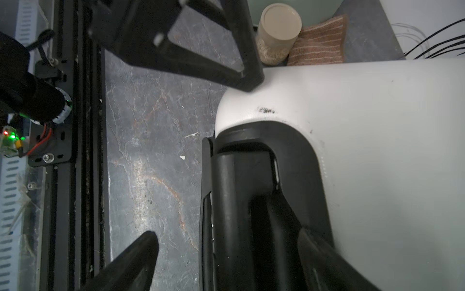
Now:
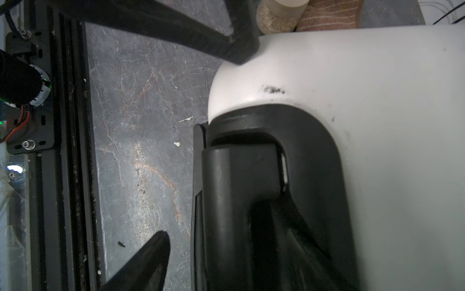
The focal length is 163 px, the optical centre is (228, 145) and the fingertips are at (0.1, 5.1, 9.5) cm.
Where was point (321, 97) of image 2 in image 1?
[303, 116]
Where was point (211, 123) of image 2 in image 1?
[218, 135]
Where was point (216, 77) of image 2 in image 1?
[222, 99]
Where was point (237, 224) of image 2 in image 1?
[240, 213]
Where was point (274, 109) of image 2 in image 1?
[266, 125]
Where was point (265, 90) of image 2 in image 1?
[260, 110]
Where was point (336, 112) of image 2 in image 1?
[313, 126]
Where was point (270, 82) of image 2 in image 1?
[264, 104]
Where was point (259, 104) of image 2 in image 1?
[255, 121]
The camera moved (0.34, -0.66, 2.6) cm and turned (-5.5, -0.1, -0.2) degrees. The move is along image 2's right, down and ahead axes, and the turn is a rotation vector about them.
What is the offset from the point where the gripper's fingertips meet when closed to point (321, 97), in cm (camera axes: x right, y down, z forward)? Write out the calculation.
Same point in image 1: (303, 116)
Lens distortion: small
With the camera's turn undone = (303, 116) rotated by (5.5, 0.1, 0.2) degrees = (305, 100)
Shift in x = 305 - 321 = -16 px
Pixels from centre = 305 - 228 = 77 px
Depth = (focal length * move right - pixels from centre * move ahead) / shift = (163 * 0.34 - 77 * 2.6) / (-16) = (55.42 - 200.2) / (-16) = -144.78 / (-16) = 9.0 cm
Right of the camera ~ 5.2 cm
Down from the camera ~ -2.5 cm
Offset = (right, down, depth) - fingertips = (5.2, -2.5, 9.0) - (0.1, 5.1, 9.5) = (5.1, -7.6, -0.5) cm
Between the fingers? no
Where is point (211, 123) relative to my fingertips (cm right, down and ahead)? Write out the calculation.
Same point in image 1: (218, 135)
Lens distortion: small
With the camera's turn undone = (218, 135) rotated by (5.5, 0.1, 0.2) degrees = (218, 119)
Shift in x = 218 - 211 = 7 px, too small to triangulate
Estimated depth ~ 8.9 cm
Right of the camera = (x - centre x) * depth / focal length = (211 - 228) * 8.9 / 163 = -0.9 cm
Down from the camera = (y - centre y) * depth / focal length = (123 - 145) * 8.9 / 163 = -1.2 cm
Offset = (right, down, depth) - fingertips = (-0.9, -1.2, 8.9) - (0.1, 5.1, 9.5) = (-1.0, -6.3, -0.6) cm
Between the fingers? no
